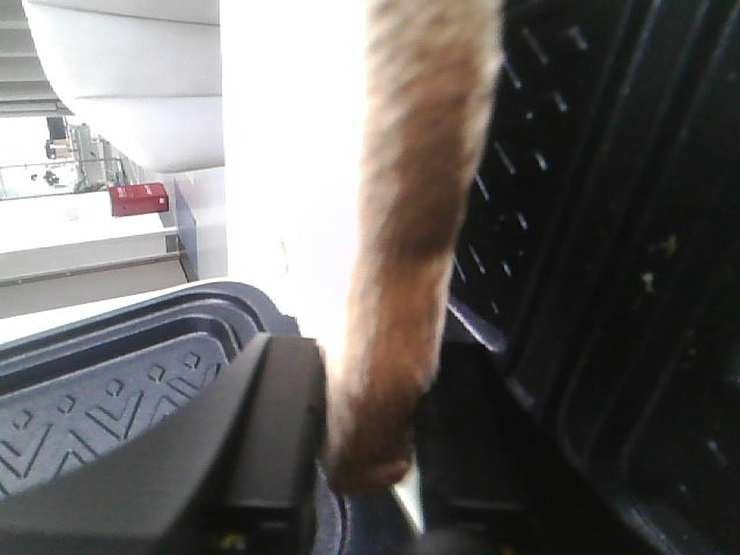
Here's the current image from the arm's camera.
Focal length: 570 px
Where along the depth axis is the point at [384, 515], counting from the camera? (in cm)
About 15 centimeters from the camera.
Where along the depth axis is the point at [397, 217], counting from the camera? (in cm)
About 9 centimeters from the camera.
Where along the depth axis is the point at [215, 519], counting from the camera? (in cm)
About 7 centimeters from the camera.
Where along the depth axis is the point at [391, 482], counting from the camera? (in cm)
About 10 centimeters from the camera.
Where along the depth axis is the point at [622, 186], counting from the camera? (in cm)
About 9 centimeters from the camera.
